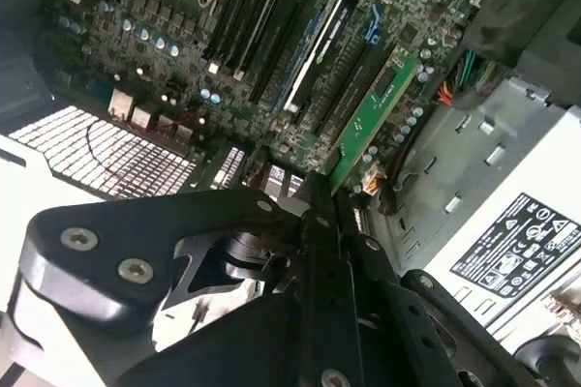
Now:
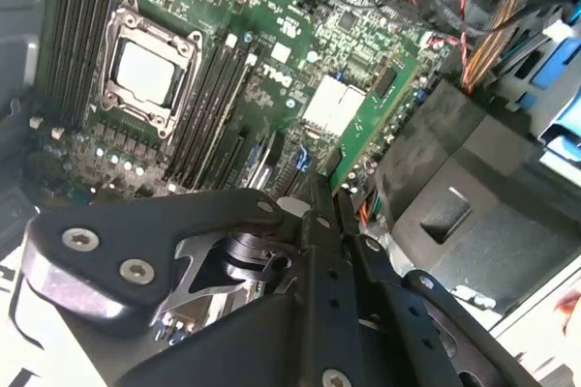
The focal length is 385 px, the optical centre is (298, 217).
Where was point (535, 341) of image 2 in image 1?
out of view
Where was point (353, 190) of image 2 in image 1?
[429, 70]
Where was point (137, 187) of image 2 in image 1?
[168, 76]
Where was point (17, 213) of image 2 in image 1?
[29, 85]
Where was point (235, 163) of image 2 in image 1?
[288, 40]
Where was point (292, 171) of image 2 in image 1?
[358, 48]
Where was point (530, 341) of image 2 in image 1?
out of view
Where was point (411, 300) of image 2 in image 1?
on the gripper
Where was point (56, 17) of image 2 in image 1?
out of view
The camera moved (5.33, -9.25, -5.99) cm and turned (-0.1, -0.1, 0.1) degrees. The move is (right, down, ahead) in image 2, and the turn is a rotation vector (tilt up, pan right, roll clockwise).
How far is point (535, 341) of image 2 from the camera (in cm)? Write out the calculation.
Same point in image 1: out of view, so can't triangulate
Estimated depth ≈ 48.8 cm
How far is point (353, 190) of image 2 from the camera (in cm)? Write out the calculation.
Same point in image 1: (429, 70)
Lens distortion: small
With the camera's turn undone = (429, 70) rotated by (0.1, 0.1, -0.1) degrees = (430, 69)
Parallax in y = 69 - 190 = -121 px
Pixels from centre = 69 - 217 = -148 px
Depth = (focal length * move down - pixels from centre * move ahead) / parallax = (385 * (-9.25) - (-148) * (-5.99)) / (-121) = (-3561.25 - 886.52) / (-121) = -4447.77 / (-121) = 36.8 cm
